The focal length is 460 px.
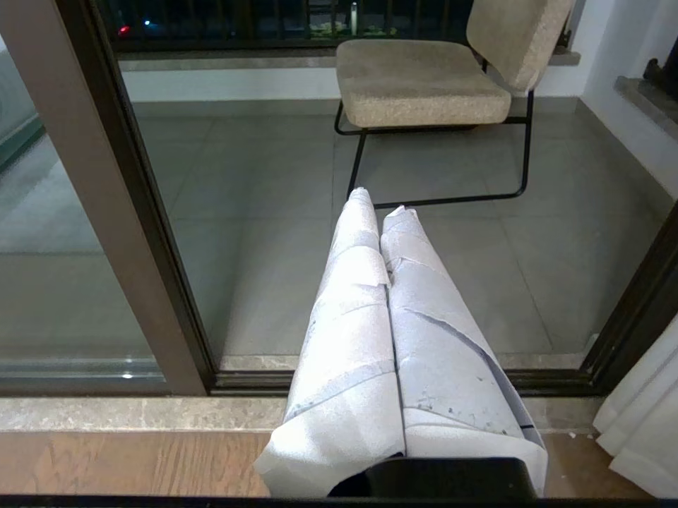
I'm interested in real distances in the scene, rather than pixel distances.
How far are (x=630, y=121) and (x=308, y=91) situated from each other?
1.38m

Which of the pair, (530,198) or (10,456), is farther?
(530,198)

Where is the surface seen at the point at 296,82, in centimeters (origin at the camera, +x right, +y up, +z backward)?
(-20.5, 81.3, -218.2)

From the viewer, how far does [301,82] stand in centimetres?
218.2

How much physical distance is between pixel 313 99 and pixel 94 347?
153.1 cm

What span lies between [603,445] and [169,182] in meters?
1.64

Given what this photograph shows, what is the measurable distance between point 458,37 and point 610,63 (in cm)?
65.6

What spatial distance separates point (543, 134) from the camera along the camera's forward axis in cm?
197.7

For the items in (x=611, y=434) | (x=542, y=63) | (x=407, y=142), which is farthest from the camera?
(x=407, y=142)

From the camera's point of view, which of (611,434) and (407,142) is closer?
(611,434)

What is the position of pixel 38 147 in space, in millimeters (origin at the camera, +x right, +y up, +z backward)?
(-1242, 439, -1879)

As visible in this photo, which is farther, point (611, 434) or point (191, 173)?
point (191, 173)

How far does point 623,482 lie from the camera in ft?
3.03

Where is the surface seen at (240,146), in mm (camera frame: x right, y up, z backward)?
(-428, 463, -1987)

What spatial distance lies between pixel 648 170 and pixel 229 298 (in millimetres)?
1564

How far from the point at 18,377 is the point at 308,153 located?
1.29 metres

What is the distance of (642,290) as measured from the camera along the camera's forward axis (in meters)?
0.88

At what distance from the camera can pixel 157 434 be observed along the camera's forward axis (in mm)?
998

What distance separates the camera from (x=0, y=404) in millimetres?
1054

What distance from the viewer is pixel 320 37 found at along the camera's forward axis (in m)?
2.15

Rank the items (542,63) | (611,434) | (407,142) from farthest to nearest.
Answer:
(407,142) → (542,63) → (611,434)

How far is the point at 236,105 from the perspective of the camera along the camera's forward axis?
2.23 metres

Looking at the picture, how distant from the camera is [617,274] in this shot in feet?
4.54
